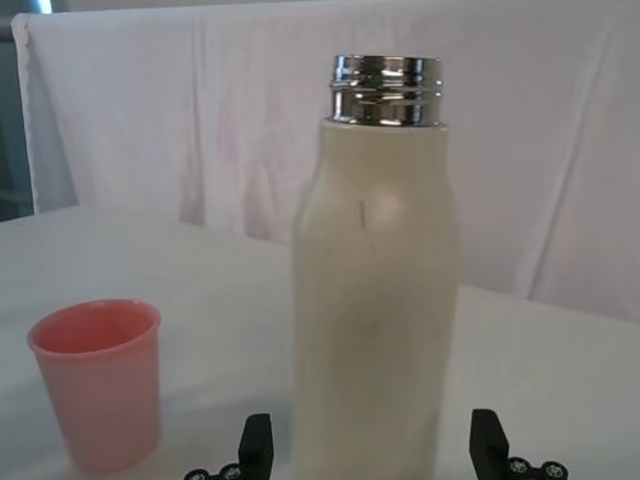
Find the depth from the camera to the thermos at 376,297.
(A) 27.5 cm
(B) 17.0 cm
B
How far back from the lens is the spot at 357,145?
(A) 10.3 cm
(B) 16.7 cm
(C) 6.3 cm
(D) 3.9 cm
B
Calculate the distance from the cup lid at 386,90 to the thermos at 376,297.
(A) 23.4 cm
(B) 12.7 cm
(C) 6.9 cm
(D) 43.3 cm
C
